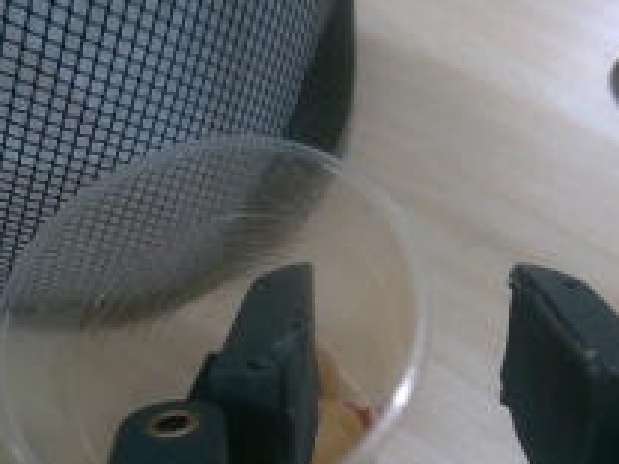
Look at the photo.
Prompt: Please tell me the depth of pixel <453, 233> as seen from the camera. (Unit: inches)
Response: 8.7in

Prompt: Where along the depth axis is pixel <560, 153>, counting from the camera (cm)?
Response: 23.2cm

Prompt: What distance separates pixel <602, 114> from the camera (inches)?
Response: 9.5in

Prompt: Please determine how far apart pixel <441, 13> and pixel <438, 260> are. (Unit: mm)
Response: 120mm

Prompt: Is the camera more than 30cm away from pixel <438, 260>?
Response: no

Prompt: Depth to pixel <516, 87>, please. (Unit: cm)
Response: 25.0cm

